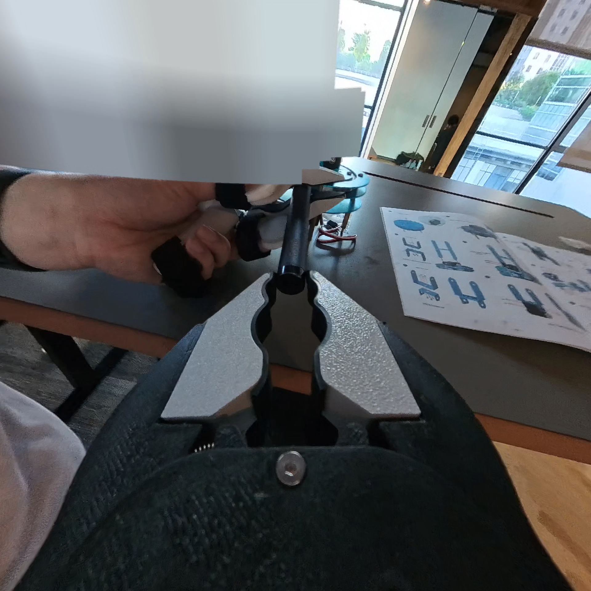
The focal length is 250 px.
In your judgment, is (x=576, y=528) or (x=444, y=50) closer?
(x=576, y=528)

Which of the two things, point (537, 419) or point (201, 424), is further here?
point (537, 419)

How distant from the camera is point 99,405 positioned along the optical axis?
107.5cm

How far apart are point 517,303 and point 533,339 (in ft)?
0.139

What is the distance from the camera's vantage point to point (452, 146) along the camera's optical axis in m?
2.569

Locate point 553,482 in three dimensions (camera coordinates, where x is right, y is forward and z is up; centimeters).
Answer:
(133.4, 128.2, -96.8)

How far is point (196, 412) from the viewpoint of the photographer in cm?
6.5

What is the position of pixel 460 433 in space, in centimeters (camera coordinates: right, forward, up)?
(4.0, 6.0, -3.3)

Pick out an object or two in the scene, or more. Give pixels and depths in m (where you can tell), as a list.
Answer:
- printed instruction sheet (479, 265): 0.319 m
- blue disc assembly (351, 185)
- dark table (377, 279): 0.276 m

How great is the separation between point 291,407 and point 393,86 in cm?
317.8

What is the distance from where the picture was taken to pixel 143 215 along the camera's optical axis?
15.9 cm

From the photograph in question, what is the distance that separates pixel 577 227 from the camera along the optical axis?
0.577m

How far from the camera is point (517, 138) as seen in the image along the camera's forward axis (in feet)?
9.756

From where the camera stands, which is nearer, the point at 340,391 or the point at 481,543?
the point at 481,543

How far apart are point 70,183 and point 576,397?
0.390 meters

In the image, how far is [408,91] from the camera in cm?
238.0

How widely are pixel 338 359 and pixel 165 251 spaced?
0.478 feet

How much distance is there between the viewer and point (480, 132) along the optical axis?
2950mm
